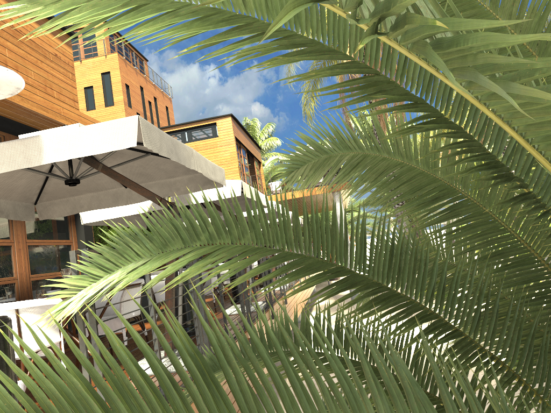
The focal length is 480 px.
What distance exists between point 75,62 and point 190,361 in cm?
3405

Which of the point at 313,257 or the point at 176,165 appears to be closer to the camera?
the point at 313,257

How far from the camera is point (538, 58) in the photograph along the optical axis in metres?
0.42

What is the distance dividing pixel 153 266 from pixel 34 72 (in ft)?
19.3

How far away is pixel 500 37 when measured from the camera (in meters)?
0.35

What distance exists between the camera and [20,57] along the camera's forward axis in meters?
6.34

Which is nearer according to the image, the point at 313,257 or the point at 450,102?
the point at 450,102

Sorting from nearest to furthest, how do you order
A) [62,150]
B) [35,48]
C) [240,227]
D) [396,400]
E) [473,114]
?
[396,400]
[473,114]
[240,227]
[62,150]
[35,48]

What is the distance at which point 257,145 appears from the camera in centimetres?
2751

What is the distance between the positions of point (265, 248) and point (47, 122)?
545cm

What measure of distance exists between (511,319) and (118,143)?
8.23 ft

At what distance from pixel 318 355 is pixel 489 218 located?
949mm

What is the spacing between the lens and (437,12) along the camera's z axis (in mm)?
773

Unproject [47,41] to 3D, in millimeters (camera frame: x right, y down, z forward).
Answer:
(-3381, -2314, 7062)

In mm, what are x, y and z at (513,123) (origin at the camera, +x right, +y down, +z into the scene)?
(338, -104, 678)

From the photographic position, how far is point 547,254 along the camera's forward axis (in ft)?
6.07

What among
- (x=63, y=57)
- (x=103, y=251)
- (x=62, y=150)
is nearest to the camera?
(x=103, y=251)

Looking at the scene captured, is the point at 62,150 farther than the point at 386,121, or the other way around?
the point at 62,150

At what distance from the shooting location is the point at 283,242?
1.84 m

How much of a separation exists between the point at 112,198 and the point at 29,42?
277cm

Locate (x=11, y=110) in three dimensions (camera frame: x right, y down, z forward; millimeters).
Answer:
(-3124, -1029, 5647)

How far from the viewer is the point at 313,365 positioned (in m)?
1.00

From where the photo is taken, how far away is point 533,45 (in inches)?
67.5
